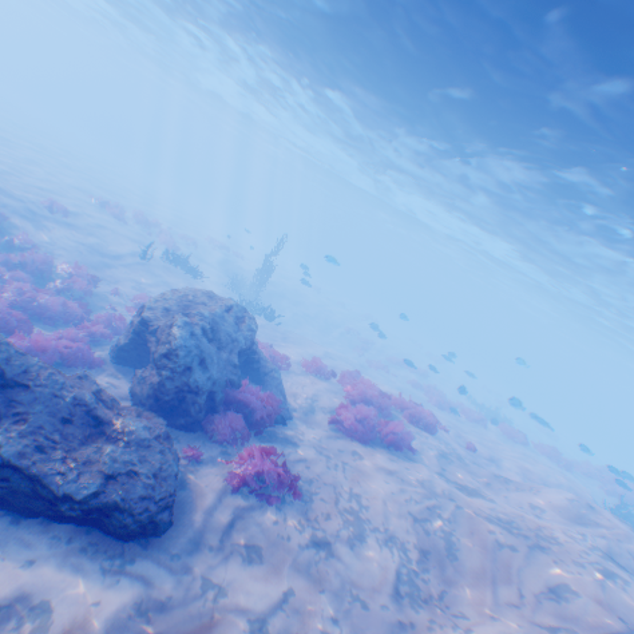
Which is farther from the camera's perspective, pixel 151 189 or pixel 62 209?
pixel 151 189

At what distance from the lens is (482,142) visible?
1996 centimetres

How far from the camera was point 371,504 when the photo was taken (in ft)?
30.4

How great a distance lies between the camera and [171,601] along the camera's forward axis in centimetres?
558

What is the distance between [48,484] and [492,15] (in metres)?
14.6

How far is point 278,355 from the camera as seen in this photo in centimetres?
1699

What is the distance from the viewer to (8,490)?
17.9ft

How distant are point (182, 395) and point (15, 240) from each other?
449 inches

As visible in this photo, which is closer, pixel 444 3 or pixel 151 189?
pixel 444 3

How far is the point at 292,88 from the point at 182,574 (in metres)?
29.1

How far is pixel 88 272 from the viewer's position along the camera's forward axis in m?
17.2

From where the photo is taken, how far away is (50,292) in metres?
13.6

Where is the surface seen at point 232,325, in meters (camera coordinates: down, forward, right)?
(0.23, 11.33, -2.33)

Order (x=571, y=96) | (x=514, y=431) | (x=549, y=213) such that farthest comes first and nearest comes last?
(x=514, y=431) → (x=549, y=213) → (x=571, y=96)

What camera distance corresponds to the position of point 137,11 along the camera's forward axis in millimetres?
31309

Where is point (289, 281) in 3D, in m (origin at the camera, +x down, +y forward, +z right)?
(-3.66, 44.13, -3.06)

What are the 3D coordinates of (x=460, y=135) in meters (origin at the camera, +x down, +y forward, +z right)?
(-8.38, 20.54, 6.51)

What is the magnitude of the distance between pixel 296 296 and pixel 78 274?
81.9 ft

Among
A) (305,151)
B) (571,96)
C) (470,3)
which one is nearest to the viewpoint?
(470,3)

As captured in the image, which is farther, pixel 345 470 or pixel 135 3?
pixel 135 3

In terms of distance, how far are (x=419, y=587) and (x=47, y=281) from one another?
14950 millimetres

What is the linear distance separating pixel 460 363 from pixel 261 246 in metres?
37.2

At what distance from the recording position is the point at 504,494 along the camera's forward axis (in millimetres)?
12977
